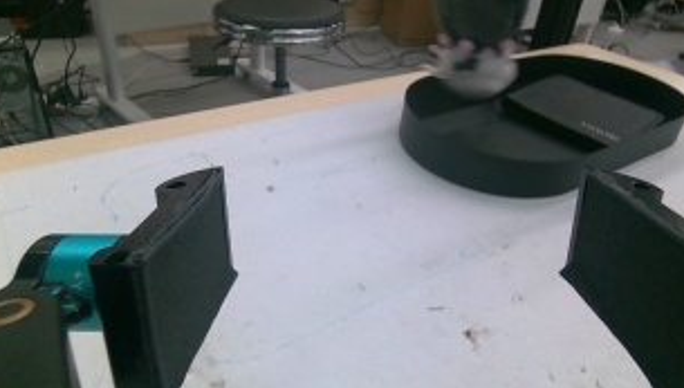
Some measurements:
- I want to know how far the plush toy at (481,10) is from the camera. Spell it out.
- three hundred forty-seven millimetres
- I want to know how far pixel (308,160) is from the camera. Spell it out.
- three hundred forty-six millimetres
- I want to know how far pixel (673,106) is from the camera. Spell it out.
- four hundred thirty-nine millimetres
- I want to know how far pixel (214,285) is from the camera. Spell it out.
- ninety-five millimetres
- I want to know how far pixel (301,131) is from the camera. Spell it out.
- three hundred eighty-three millimetres
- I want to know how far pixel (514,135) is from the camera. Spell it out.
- four hundred seven millimetres
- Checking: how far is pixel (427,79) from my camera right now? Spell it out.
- four hundred ten millimetres
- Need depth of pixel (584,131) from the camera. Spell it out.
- three hundred ninety-five millimetres
